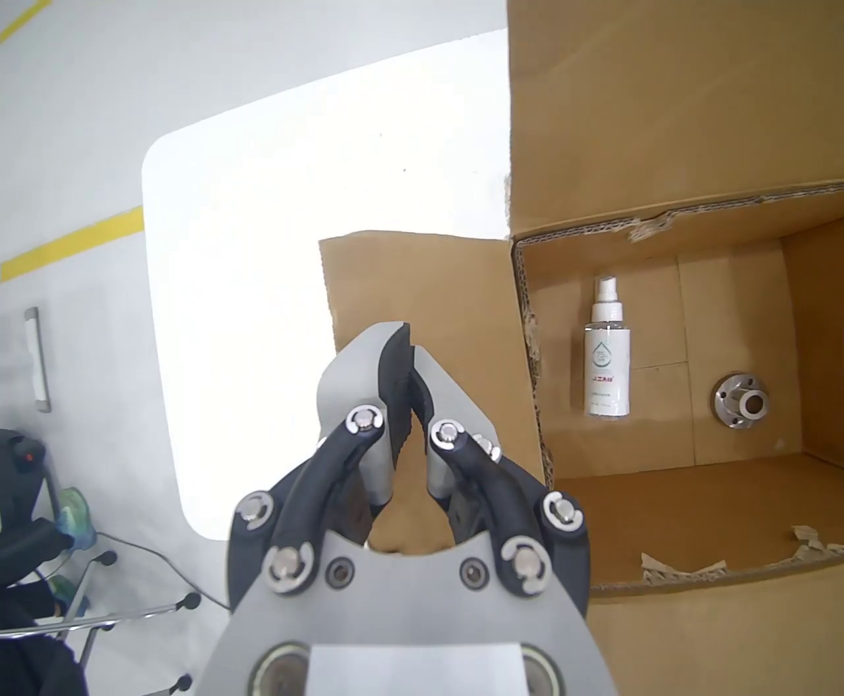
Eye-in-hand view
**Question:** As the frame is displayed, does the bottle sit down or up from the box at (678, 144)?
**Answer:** down

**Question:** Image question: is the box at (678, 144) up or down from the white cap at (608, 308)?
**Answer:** up

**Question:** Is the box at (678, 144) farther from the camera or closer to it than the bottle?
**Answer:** closer

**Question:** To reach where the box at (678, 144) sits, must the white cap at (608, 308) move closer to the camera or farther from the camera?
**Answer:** closer

